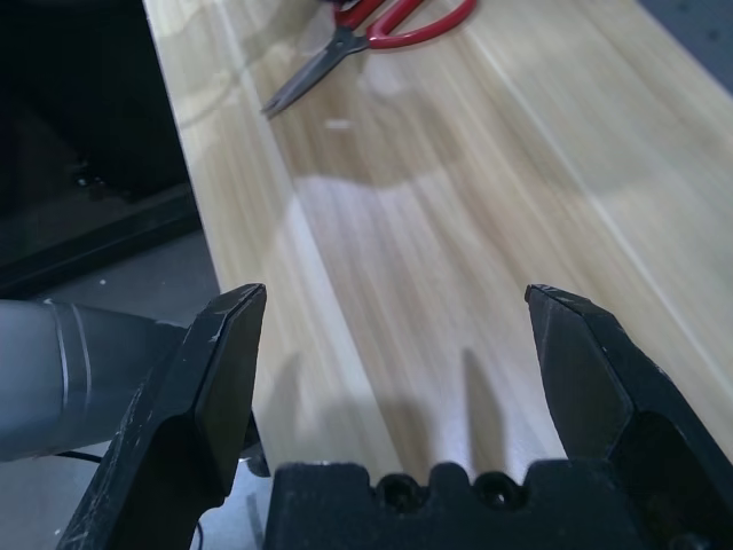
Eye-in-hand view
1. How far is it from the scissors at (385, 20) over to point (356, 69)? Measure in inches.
~1.6 in
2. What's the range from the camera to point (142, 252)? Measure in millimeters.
~942 mm
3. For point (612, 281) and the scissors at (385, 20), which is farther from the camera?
the scissors at (385, 20)
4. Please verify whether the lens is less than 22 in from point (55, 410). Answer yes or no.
yes
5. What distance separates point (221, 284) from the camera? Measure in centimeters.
~22.3 cm
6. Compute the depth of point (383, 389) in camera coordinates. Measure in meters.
~0.194 m
